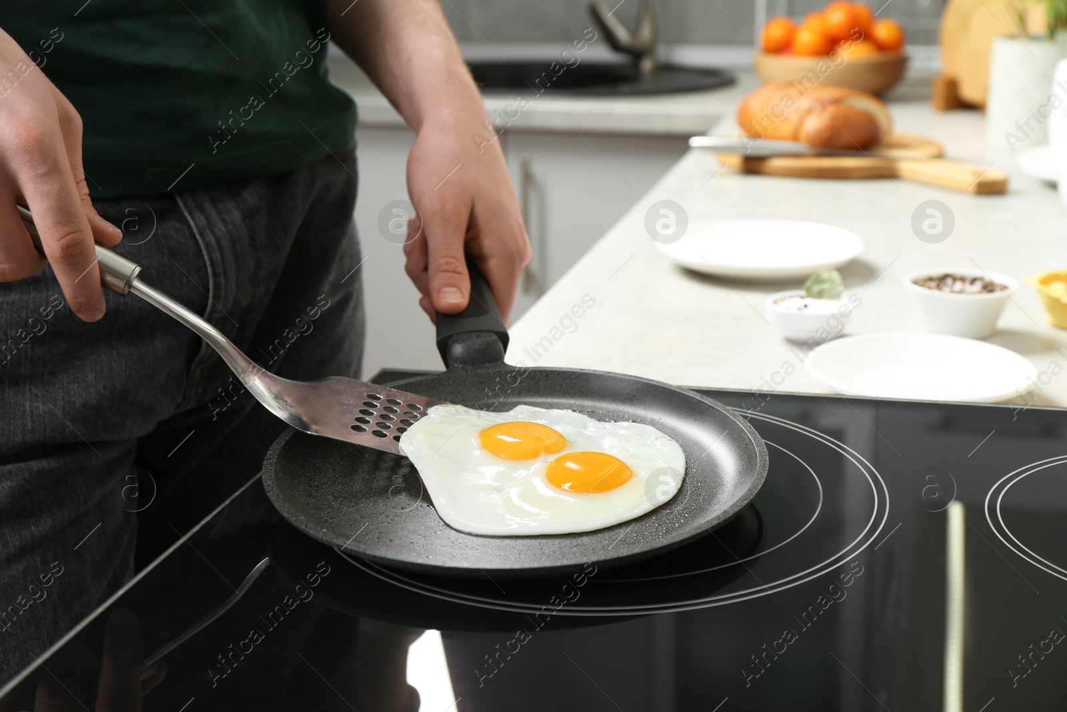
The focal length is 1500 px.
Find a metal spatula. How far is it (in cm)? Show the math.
Position in the image: (279, 393)
Opposite edges: (19, 209), (398, 436)
Span in the image = sqrt((398 - 19)^2 + (436 - 209)^2) = 442 px
True span ≈ 23.6 cm
Depth = focal length * true span / span in the image = 1500 * 23.6 / 442 = 80.1 cm
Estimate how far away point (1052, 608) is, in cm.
65.8
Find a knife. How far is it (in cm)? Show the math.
Position in the image: (771, 146)
Opposite edges: (689, 142), (885, 155)
Span in the image = sqrt((885 - 689)^2 + (155 - 142)^2) = 196 px
True span ≈ 20.4 cm
Depth = focal length * true span / span in the image = 1500 * 20.4 / 196 = 156.1 cm
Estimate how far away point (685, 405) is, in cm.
83.6
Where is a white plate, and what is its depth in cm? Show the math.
Position in the image: (922, 368)
Opposite edges: (805, 363), (1035, 376)
Span in the image = sqrt((1035 - 805)^2 + (376 - 363)^2) = 230 px
True span ≈ 14.7 cm
Depth = focal length * true span / span in the image = 1500 * 14.7 / 230 = 95.9 cm
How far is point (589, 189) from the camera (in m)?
1.951
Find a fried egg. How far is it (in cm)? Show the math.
Position in the image: (539, 469)
Opposite edges: (403, 452), (682, 477)
Span in the image = sqrt((682 - 403)^2 + (477 - 452)^2) = 280 px
True span ≈ 14.5 cm
Depth = focal length * true span / span in the image = 1500 * 14.5 / 280 = 77.7 cm
